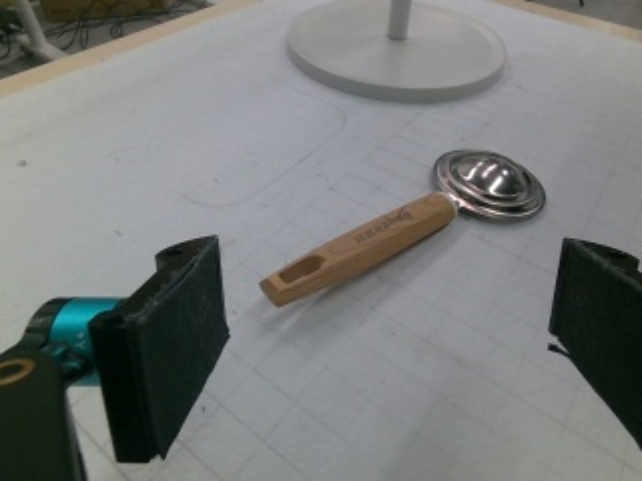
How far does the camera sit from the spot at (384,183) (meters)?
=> 0.282
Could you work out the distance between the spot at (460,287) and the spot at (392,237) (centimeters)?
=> 4.5
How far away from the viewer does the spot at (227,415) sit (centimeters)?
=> 18.0
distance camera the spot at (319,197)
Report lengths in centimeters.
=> 27.2
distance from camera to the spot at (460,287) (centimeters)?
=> 22.4
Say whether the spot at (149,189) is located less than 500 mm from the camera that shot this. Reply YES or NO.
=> YES
